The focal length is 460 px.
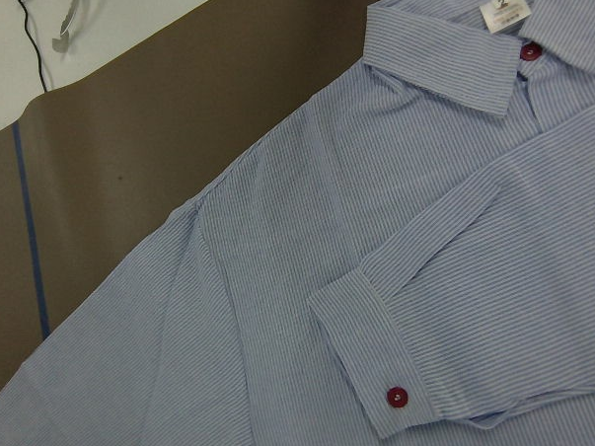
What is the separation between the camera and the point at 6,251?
1.529 feet

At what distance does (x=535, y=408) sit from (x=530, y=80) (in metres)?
0.20

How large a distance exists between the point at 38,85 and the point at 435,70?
1.859ft

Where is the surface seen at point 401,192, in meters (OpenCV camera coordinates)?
(0.070, -0.020, 0.308)

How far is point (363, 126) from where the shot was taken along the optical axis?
32.8 centimetres

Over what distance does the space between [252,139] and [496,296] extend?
213 mm

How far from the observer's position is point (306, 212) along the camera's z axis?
13.26 inches

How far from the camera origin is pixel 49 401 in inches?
16.47

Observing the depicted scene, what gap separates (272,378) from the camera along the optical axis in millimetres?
333

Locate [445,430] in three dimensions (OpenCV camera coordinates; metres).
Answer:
(0.091, 0.128, 0.280)

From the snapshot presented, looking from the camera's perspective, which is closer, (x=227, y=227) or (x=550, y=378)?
(x=550, y=378)

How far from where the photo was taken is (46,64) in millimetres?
638

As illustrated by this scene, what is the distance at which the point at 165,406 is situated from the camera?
369 millimetres

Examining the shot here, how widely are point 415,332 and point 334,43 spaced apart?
21.9 centimetres

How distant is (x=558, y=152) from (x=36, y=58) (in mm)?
674

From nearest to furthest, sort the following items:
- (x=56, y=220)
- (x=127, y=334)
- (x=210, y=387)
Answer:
(x=210, y=387) < (x=127, y=334) < (x=56, y=220)

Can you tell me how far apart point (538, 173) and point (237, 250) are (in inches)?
8.56

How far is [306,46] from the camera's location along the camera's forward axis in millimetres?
355

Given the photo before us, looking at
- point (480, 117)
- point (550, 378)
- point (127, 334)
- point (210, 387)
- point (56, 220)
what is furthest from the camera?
point (56, 220)

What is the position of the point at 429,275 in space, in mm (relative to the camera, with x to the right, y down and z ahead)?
(86, 34, 294)

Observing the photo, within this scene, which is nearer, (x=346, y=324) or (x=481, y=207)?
(x=481, y=207)

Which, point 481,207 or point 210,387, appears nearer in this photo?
point 481,207

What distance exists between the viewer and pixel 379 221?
1.028 ft
